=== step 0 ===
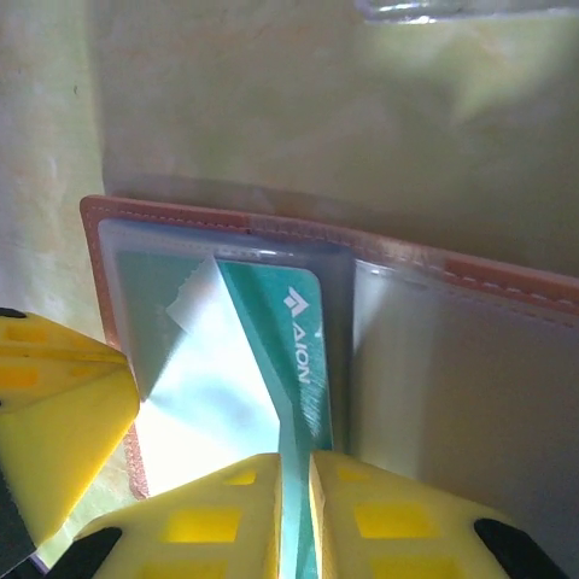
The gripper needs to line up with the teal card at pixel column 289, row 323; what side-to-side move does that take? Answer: Left 0.002 m
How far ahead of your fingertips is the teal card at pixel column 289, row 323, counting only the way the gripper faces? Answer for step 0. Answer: Approximately 0.012 m
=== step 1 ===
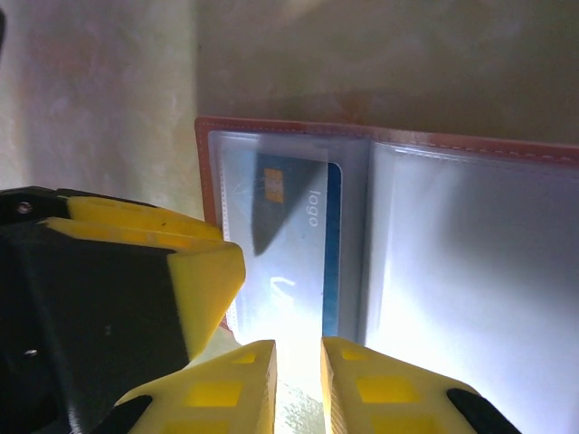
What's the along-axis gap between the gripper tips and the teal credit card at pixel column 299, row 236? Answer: Approximately 0.037 m
